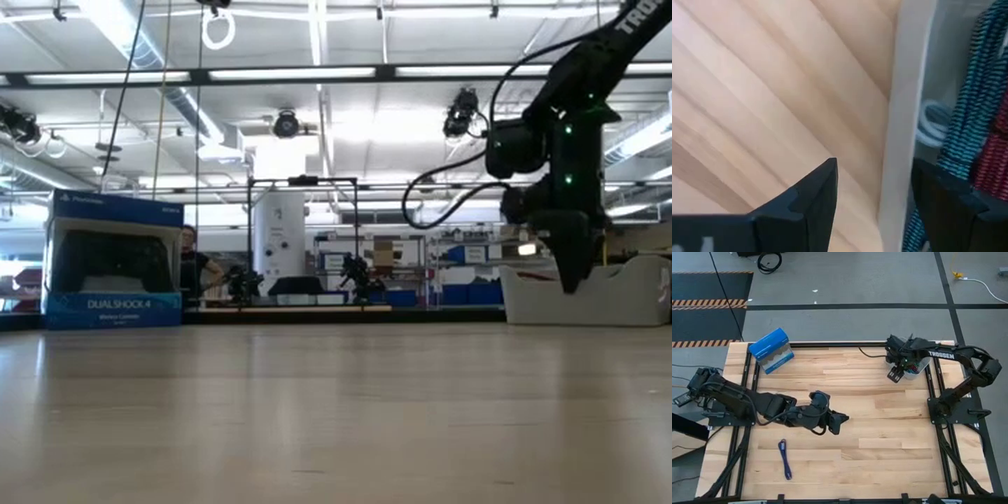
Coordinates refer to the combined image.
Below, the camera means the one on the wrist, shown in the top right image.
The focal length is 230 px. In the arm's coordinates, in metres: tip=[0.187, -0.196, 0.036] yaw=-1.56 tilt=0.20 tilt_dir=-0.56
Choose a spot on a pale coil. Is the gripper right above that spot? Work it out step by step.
Pale coil: at (934, 120)
Where the gripper would land: (863, 141)
Offset right in the image ~ 0.045 m
Offset up in the image ~ 0.016 m
Image right, in the arm's axes = (cos(yaw), sin(yaw)) = (cos(-1.56), sin(-1.56)) = (0.011, -1.000)
Image up, in the arm's axes = (-sin(yaw), cos(yaw)) = (1.000, 0.011)
Move = offset right * image right + offset up * image up = 0.045 * (0.011, -1.000) + 0.016 * (1.000, 0.011) = (0.016, -0.045) m
Target = tip + move = (0.187, -0.196) + (0.016, -0.045) = (0.203, -0.241) m
Distance to move = sqrt(0.016**2 + (-0.045)**2) = 0.048 m
Lined up (within 0.02 m)? 0.048 >= 0.02, so no
